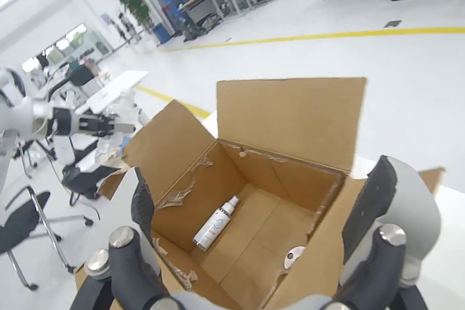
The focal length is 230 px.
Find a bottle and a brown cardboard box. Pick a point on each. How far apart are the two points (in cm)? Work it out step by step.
Bottle: at (215, 224), depth ≈ 50.9 cm
Brown cardboard box: at (281, 152), depth ≈ 37.8 cm
Difference across the image ≈ 20.2 cm
Depth difference = 50.9 - 37.8 = 13.1 cm
Distance = sqrt(difference across the image^2 + depth difference^2) = sqrt(20.2^2 + 13.1^2) = 24.1 cm
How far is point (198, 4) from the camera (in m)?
4.691
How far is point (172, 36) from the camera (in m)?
5.781
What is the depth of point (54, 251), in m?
1.895
